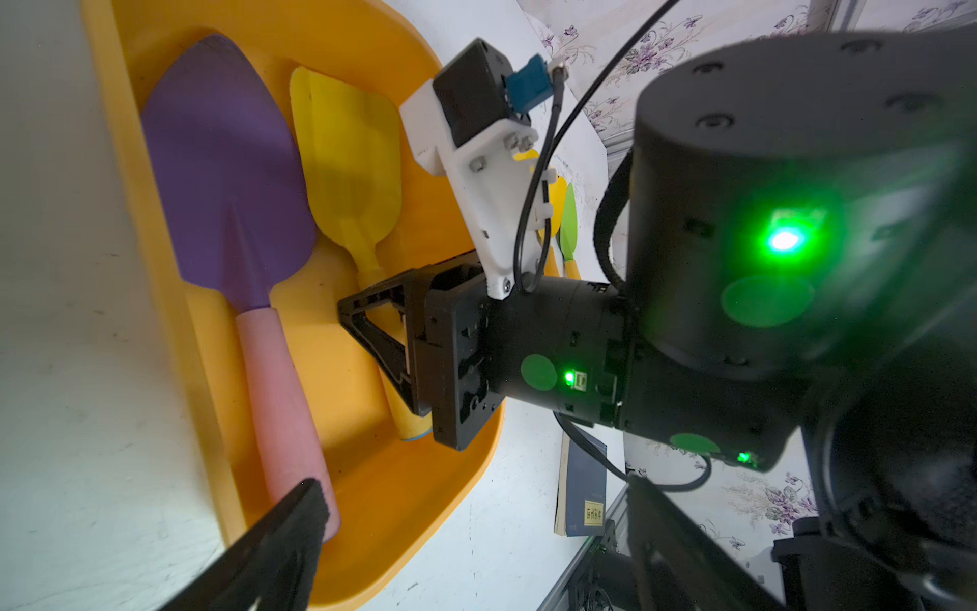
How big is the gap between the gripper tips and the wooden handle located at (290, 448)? Approximately 11.0 cm.
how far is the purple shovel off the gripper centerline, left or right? Roughly 12.2 cm left for the purple shovel.
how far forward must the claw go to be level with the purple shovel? Something like 11.0 cm.
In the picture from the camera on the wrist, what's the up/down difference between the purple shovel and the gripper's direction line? 8.0 cm up.
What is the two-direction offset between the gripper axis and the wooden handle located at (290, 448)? You'd move 8.9 cm left and 4.0 cm down.
